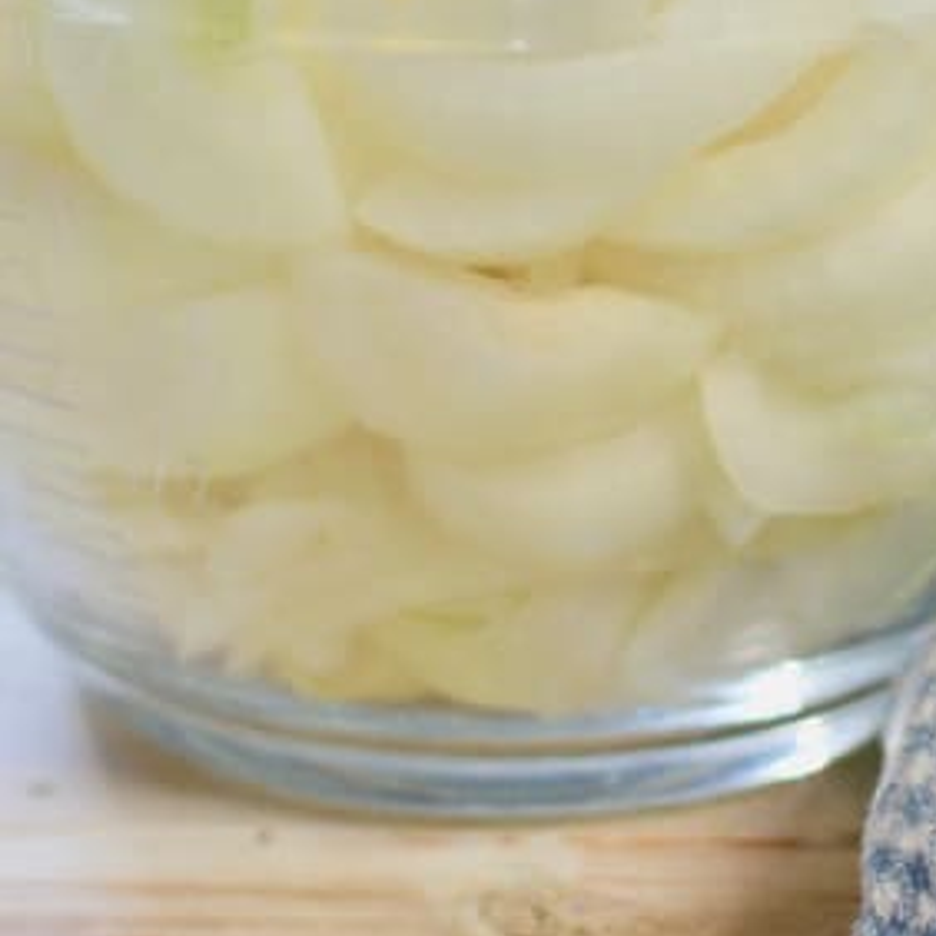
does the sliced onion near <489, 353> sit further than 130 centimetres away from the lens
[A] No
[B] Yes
[A] No
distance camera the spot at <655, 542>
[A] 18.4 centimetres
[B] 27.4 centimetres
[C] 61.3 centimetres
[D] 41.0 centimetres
[C] 61.3 centimetres
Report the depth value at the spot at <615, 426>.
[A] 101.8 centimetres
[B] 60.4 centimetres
[B] 60.4 centimetres
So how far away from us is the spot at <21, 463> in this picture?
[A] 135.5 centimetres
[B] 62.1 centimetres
[B] 62.1 centimetres
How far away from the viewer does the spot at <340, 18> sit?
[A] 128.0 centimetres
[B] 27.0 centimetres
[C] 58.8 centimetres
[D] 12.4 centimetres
[C] 58.8 centimetres
